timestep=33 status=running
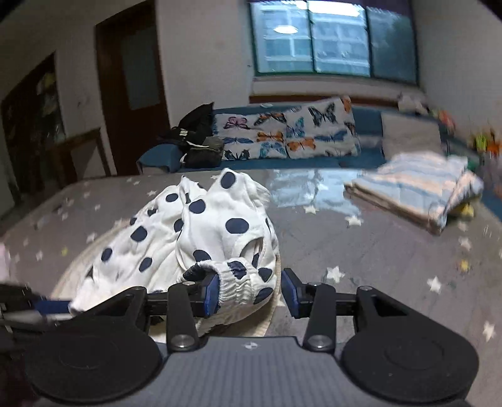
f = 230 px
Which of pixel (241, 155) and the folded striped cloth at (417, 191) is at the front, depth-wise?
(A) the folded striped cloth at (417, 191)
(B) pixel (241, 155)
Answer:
(A)
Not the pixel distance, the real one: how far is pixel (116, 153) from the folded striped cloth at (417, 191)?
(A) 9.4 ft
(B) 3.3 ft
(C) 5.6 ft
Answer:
(A)
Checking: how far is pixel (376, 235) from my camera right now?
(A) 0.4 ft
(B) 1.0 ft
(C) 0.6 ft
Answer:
(B)
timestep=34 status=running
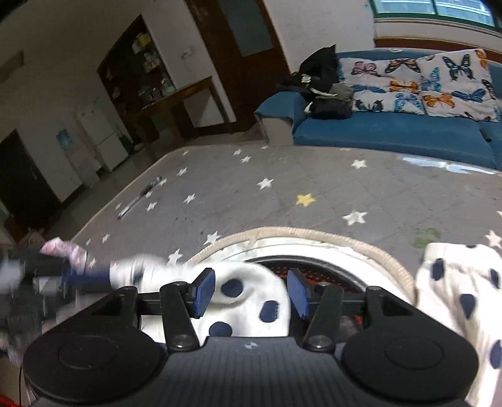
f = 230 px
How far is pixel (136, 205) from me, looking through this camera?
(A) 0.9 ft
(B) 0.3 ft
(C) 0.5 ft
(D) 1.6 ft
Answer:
(D)
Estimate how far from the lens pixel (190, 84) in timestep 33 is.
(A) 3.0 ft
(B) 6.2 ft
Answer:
(B)
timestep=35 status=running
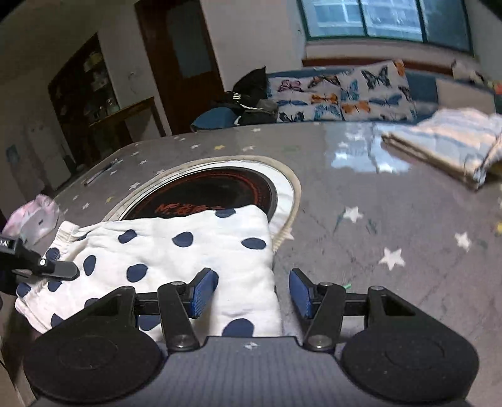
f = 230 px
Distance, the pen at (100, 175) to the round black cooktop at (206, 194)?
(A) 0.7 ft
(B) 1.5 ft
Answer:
(B)
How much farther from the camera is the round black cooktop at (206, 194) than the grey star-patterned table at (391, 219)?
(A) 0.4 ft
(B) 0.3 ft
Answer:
(A)
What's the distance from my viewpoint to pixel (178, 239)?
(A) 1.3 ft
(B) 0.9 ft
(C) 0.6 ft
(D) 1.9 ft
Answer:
(C)
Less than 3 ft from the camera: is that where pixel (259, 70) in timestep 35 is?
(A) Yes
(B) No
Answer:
(B)
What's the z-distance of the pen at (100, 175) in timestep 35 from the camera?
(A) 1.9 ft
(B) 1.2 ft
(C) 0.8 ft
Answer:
(A)
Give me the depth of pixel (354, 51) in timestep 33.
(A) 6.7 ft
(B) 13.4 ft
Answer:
(A)
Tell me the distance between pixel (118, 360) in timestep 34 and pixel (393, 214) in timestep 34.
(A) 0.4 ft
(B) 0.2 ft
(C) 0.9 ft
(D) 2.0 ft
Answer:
(C)
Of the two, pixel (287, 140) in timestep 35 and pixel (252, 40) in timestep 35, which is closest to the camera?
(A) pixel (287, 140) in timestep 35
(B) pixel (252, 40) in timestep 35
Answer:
(A)
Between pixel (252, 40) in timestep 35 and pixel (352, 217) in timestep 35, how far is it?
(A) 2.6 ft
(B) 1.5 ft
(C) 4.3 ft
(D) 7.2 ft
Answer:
(D)
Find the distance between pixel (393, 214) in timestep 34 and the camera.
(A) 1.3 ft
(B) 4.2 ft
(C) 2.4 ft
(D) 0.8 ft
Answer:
(D)
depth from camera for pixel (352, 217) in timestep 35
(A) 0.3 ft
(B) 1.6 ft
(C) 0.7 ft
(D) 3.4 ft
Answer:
(C)
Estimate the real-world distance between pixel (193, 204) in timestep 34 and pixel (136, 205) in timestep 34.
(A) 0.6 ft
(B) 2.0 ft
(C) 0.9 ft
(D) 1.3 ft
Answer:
(A)
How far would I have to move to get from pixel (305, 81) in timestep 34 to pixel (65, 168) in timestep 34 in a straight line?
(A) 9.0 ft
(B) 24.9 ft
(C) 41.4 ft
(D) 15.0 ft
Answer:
(D)
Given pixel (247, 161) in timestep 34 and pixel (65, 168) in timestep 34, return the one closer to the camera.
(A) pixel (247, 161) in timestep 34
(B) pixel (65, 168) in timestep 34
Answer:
(A)
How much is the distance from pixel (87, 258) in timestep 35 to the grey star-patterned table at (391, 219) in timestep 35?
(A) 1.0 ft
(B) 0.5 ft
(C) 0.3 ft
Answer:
(A)
